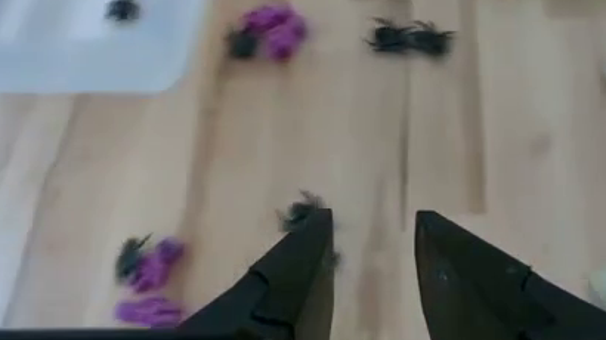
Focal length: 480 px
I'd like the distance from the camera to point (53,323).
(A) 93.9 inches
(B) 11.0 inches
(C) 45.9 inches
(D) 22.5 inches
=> (B) 11.0 inches
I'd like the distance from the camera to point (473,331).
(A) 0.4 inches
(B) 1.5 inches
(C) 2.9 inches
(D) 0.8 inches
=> (C) 2.9 inches
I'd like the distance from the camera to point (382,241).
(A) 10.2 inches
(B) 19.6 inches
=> (A) 10.2 inches
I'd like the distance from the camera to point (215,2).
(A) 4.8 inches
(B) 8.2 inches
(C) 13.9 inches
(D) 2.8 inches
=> (C) 13.9 inches
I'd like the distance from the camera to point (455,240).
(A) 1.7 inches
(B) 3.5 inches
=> (B) 3.5 inches
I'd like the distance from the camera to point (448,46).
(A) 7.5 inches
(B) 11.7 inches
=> (B) 11.7 inches
